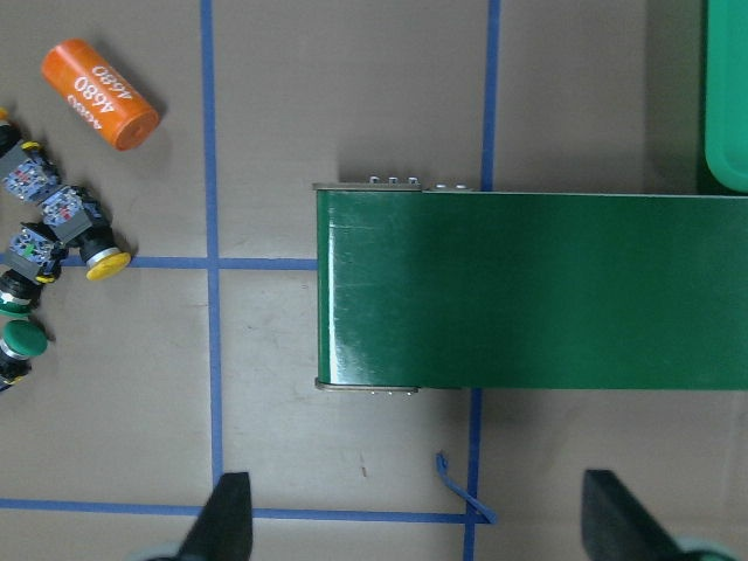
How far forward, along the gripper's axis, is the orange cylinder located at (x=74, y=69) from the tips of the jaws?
Around 10.9 in forward.
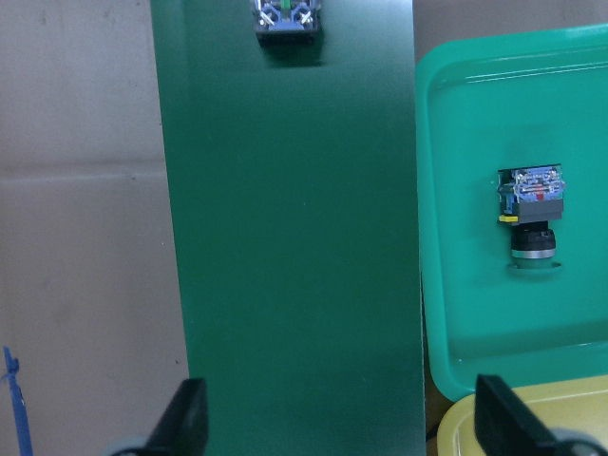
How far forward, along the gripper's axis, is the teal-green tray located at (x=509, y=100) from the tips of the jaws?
Around 7.0 in forward.
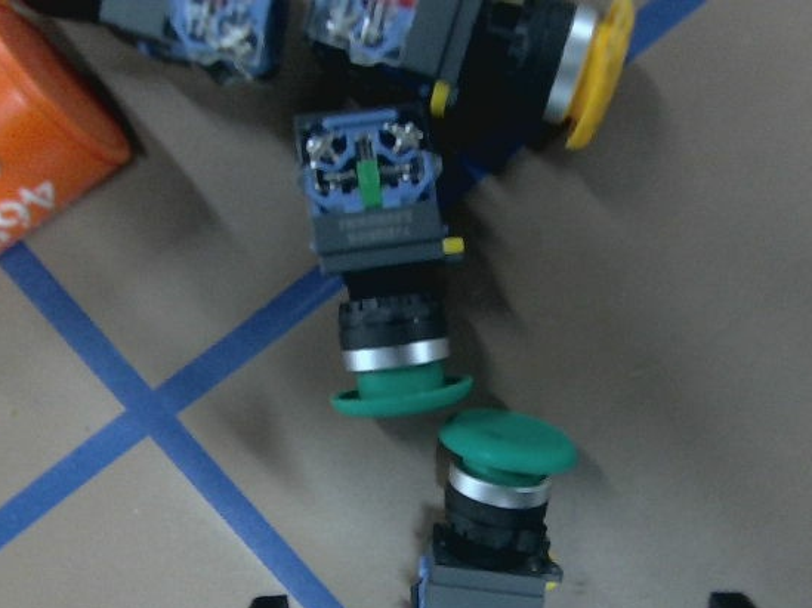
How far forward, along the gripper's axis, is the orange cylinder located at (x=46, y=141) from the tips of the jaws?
Around 0.2 in forward.
